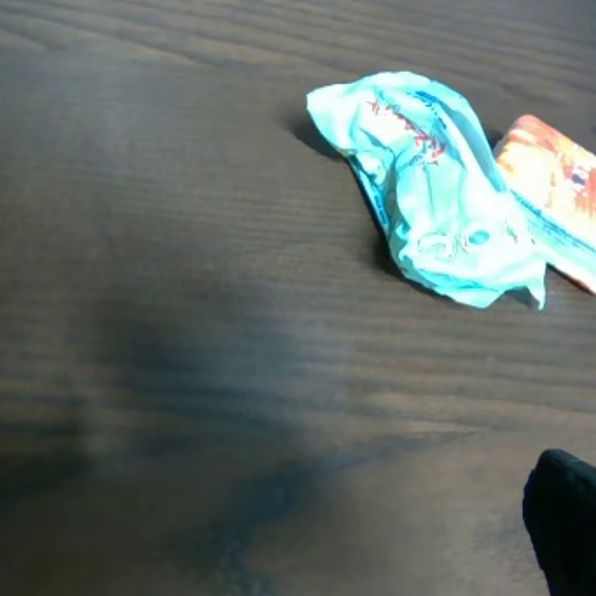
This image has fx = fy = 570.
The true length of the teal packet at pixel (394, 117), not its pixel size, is ten centimetres.
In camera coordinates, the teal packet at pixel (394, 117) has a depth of twenty-three centimetres.
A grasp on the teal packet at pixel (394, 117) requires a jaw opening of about five centimetres.
